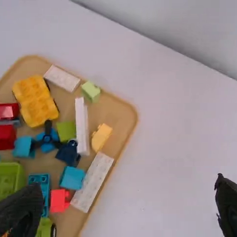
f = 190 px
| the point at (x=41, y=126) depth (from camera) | 0.357 meters |
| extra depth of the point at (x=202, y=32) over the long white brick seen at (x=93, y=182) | 0.087 meters |
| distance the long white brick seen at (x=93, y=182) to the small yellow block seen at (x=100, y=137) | 0.076 meters |
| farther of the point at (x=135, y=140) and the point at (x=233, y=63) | the point at (x=233, y=63) |
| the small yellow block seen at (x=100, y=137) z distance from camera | 0.330 meters |
